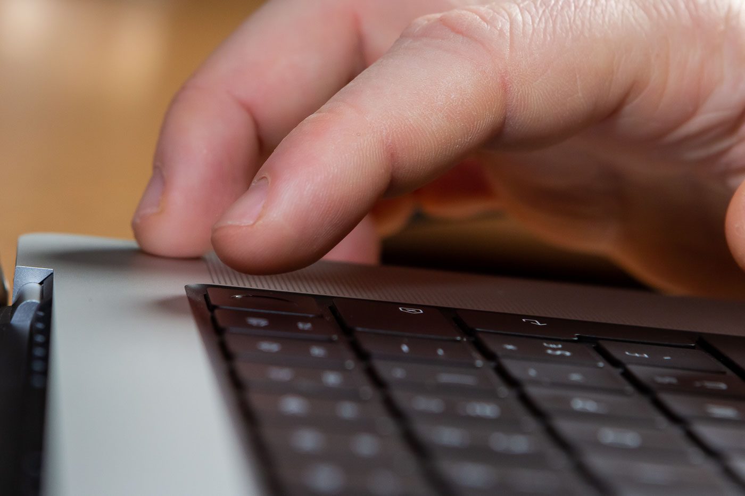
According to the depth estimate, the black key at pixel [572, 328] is 6in from the camera.
